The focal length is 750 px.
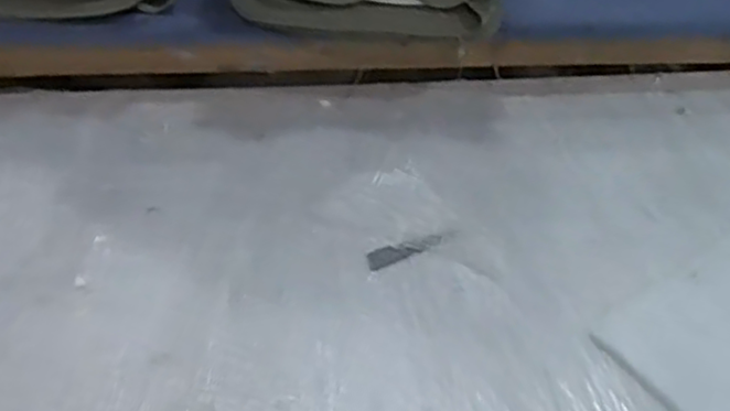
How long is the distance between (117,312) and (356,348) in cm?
32.3

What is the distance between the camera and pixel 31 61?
1393 millimetres

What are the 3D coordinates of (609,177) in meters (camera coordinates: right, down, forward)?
(0.404, -0.045, 1.201)

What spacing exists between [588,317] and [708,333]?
0.169 m

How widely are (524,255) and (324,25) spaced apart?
1.661 ft

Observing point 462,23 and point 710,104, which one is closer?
point 462,23

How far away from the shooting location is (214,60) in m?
1.412

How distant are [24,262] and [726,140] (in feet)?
3.755

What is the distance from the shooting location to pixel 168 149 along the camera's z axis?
1275 mm

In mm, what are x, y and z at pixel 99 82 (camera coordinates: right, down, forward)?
(-490, -229, 1457)

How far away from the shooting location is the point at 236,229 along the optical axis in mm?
1135

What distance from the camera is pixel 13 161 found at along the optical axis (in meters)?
1.226

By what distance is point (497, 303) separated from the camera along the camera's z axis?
3.390ft

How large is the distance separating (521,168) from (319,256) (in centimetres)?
37.3

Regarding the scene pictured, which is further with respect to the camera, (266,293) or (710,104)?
(710,104)

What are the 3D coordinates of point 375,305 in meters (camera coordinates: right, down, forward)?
(0.016, 0.140, 1.034)

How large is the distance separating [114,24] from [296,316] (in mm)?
641

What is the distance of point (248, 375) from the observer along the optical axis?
0.958 metres

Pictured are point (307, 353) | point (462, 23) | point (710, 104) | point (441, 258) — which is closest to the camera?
point (307, 353)

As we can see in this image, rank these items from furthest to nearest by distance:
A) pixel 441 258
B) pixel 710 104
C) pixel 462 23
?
pixel 710 104 > pixel 462 23 > pixel 441 258

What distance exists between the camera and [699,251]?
107.6cm

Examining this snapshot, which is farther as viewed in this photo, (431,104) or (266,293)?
(431,104)

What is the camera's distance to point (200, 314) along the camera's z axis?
102.2 centimetres
